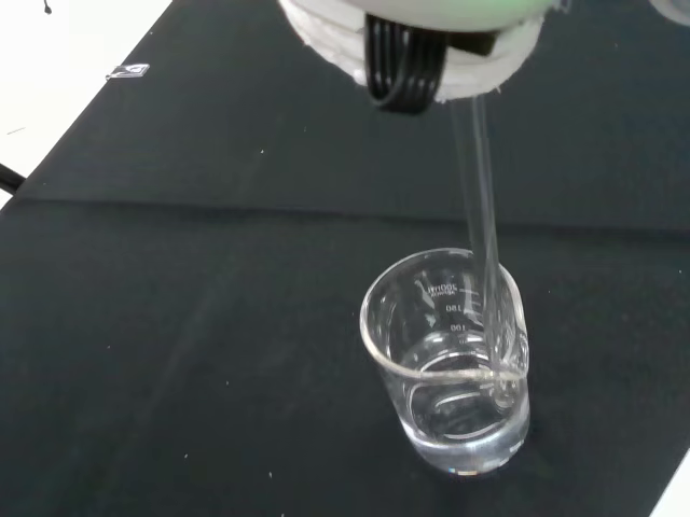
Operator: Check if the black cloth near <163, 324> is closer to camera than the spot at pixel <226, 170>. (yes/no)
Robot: yes
